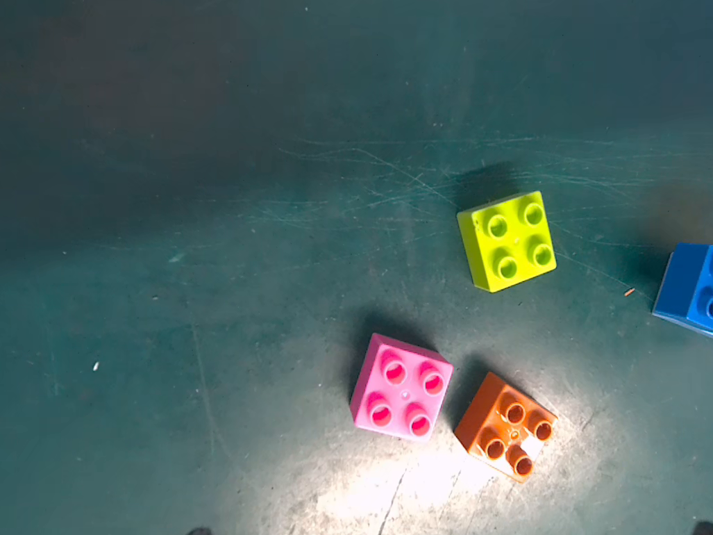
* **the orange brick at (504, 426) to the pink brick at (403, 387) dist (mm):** 48
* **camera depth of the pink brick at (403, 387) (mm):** 183
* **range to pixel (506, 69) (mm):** 185
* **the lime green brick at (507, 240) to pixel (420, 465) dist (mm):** 101
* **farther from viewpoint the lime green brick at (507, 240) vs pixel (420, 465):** pixel (420, 465)
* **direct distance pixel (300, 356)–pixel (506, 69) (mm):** 138
